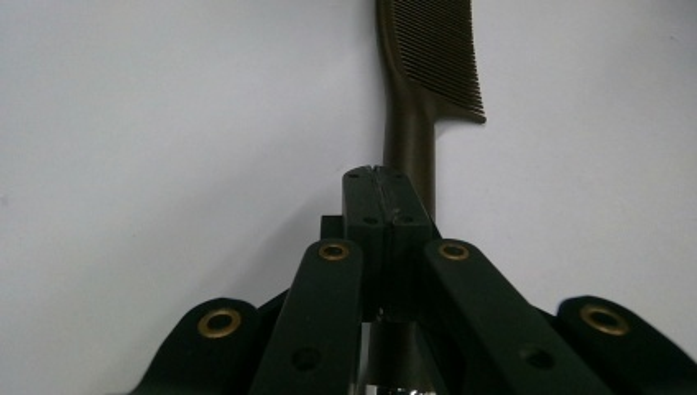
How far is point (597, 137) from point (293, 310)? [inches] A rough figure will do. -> About 6 in
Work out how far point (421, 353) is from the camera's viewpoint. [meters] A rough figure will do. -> About 0.08 m
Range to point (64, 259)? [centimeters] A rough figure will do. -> About 11 cm
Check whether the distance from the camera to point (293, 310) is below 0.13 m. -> Yes
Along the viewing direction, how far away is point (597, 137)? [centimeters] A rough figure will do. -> About 16 cm
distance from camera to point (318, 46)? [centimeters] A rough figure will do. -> About 16 cm
